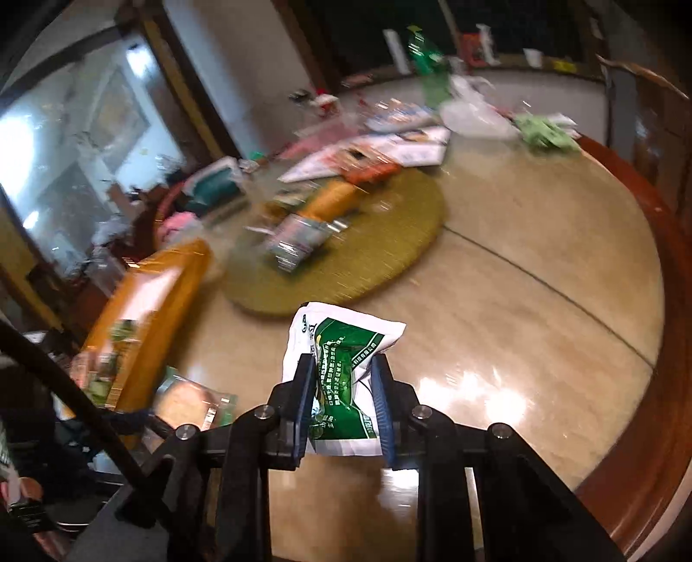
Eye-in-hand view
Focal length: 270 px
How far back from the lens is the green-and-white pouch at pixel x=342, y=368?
About 11.9 cm from the camera.
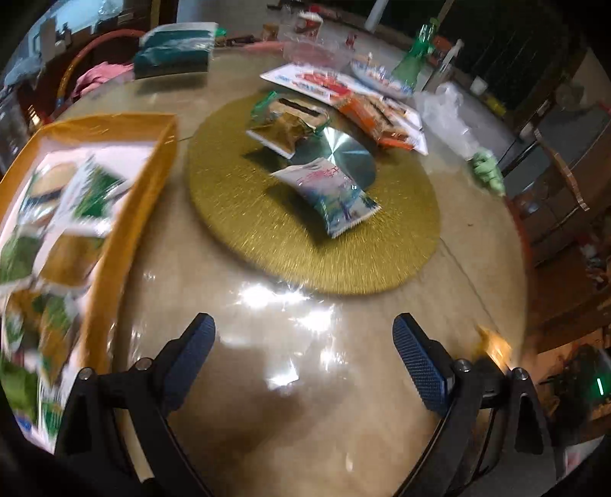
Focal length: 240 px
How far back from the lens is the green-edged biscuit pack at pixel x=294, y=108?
About 25.6 cm from the camera.
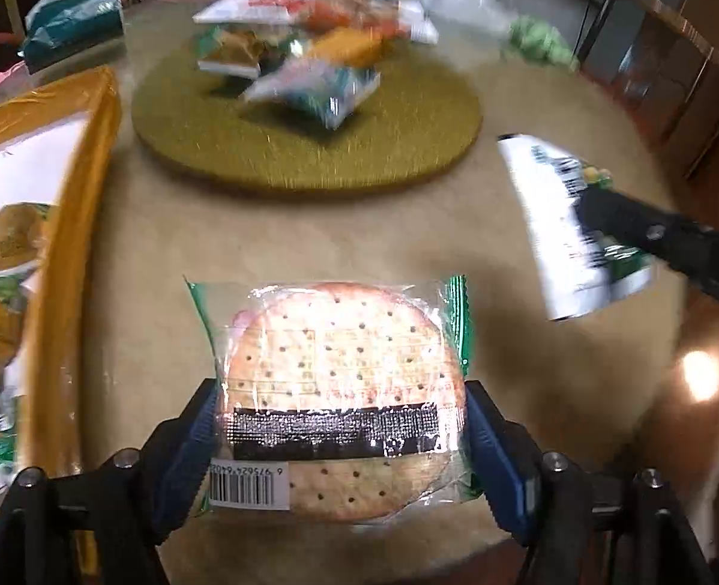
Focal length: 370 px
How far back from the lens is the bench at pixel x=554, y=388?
About 19.6 cm from the camera.
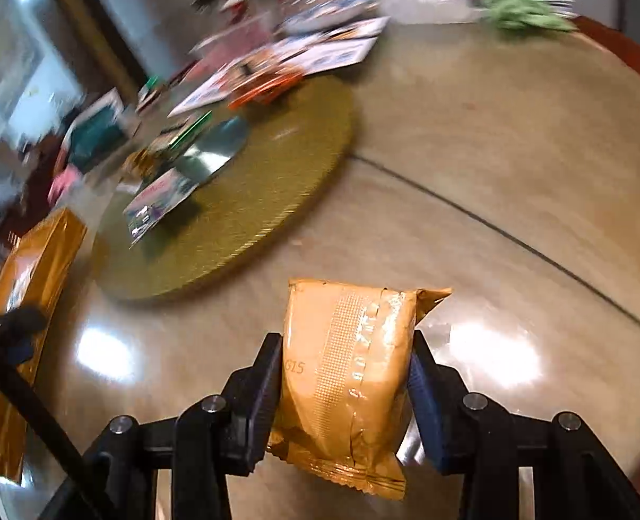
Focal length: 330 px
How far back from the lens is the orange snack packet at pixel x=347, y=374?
About 9.9 cm from the camera.
